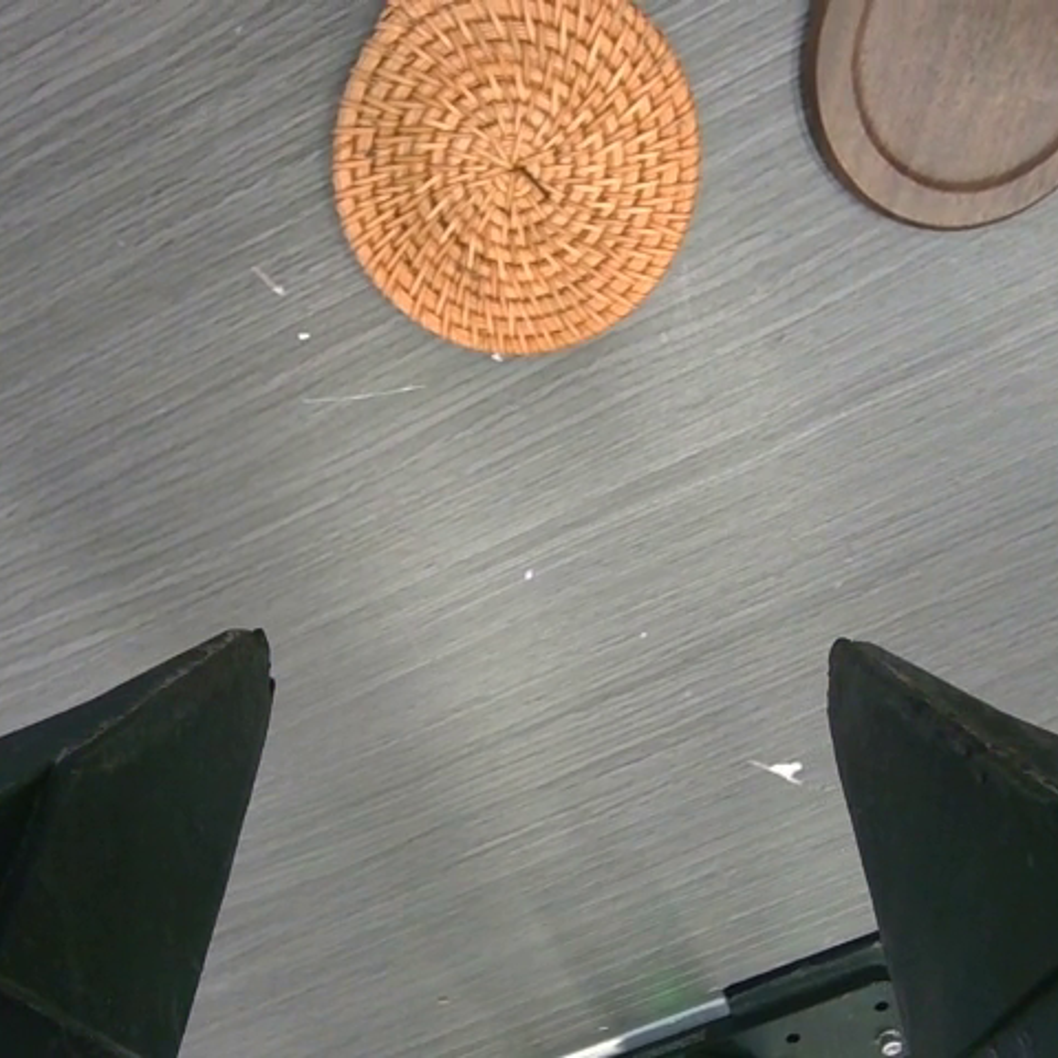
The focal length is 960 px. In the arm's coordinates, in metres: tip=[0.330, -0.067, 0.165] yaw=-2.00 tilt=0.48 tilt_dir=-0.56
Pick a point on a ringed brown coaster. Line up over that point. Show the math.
Ringed brown coaster: at (519, 122)
Going straight down, the gripper lands at: (519, 402)
Error right in the picture ≈ 0.000 m
Error up in the picture ≈ 0.078 m
Picture right, in the arm's axes = (cos(yaw), sin(yaw)) = (cos(-2.00), sin(-2.00)) = (-0.416, -0.909)
Picture up, in the arm's axes = (-sin(yaw), cos(yaw)) = (0.909, -0.416)
Move = error right × picture right + error up × picture up = 0.000 × (-0.416, -0.909) + 0.078 × (0.909, -0.416) = (0.071, -0.032) m
Target = tip + move = (0.330, -0.067) + (0.071, -0.032) = (0.401, -0.099) m
Length of the move = √(0.071² + (-0.032)²) = 0.078 m
Lined up to begin with (within 0.02 m)? 0.078 ≥ 0.02, so no
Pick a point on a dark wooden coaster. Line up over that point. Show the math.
Dark wooden coaster: at (968, 89)
Going straight down, the gripper lands at: (519, 402)
Error right in the picture ≈ 0.120 m
Error up in the picture ≈ 0.087 m
Picture right, in the arm's axes = (cos(yaw), sin(yaw)) = (cos(-2.00), sin(-2.00)) = (-0.416, -0.909)
Picture up, in the arm's axes = (-sin(yaw), cos(yaw)) = (0.909, -0.416)
Move = error right × picture right + error up × picture up = 0.120 × (-0.416, -0.909) + 0.087 × (0.909, -0.416) = (0.029, -0.145) m
Target = tip + move = (0.330, -0.067) + (0.029, -0.145) = (0.359, -0.212) m
Length of the move = √(0.029² + (-0.145)²) = 0.148 m
Lined up to begin with (within 0.02 m)? 0.148 ≥ 0.02, so no
